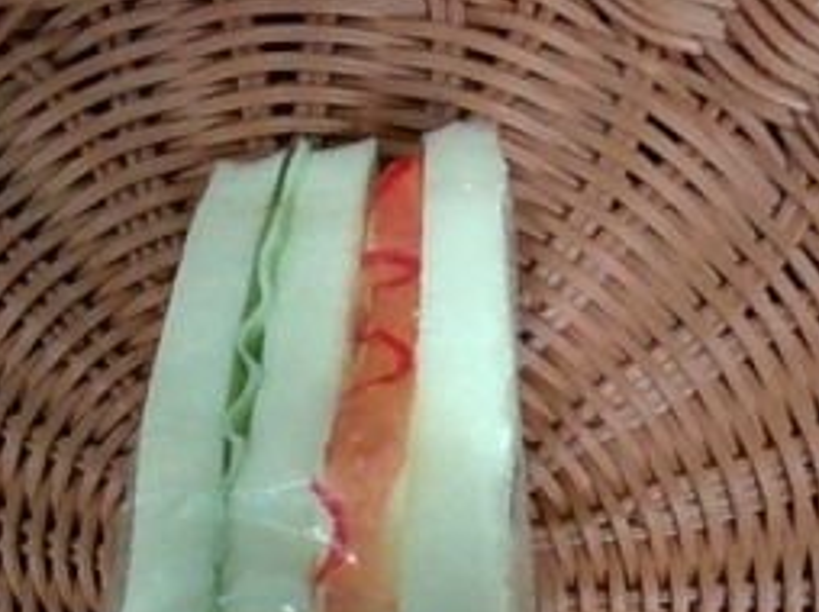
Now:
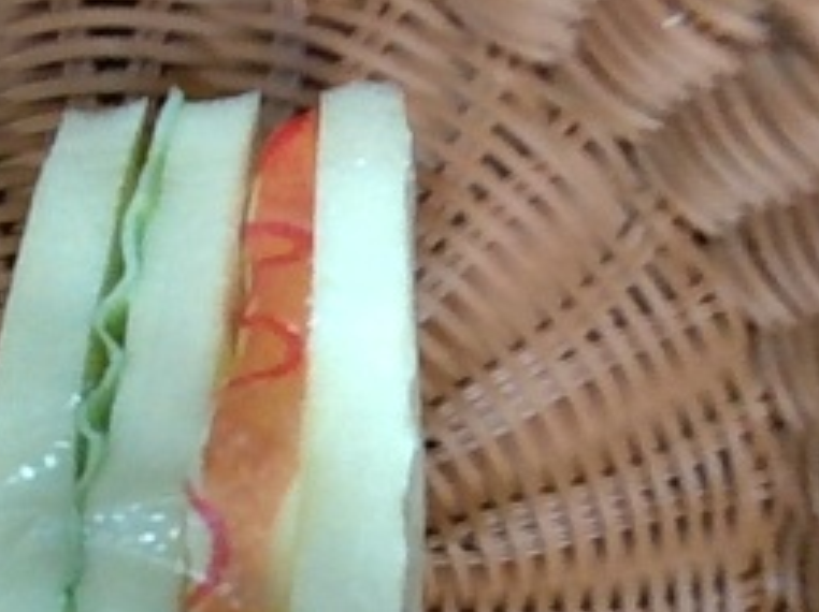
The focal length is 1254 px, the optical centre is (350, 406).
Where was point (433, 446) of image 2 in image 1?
[591, 426]
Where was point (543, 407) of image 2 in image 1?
[702, 384]
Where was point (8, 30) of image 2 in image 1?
[185, 51]
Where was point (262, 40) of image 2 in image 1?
[423, 46]
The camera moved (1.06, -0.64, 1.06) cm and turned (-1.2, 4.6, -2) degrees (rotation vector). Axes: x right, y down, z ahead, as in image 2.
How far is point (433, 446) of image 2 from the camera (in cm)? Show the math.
Match in image 1: (591, 426)
Lens distortion: small
With the camera's turn undone = (591, 426) rotated by (1.2, -4.6, 2) degrees = (488, 406)
Shift in x = 488 - 433 = 55 px
Pixels from centre = 488 - 350 = 138 px
Depth = (focal length · move right - pixels from centre · move ahead) / shift = (1254 · 1.06 - 138 · 1.06) / 55 = (1329.24 - 146.28) / 55 = 1182.96 / 55 = 21.5 cm
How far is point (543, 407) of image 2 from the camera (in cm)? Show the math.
Match in image 1: (702, 384)
Lens distortion: small
With the camera's turn undone = (702, 384) rotated by (1.2, -4.6, 2) degrees = (597, 369)
Shift in x = 597 - 543 = 54 px
Pixels from centre = 597 - 350 = 247 px
Depth = (focal length · move right - pixels from centre · move ahead) / shift = (1254 · 1.06 - 247 · 1.06) / 54 = (1329.24 - 261.82) / 54 = 1067.42 / 54 = 19.8 cm
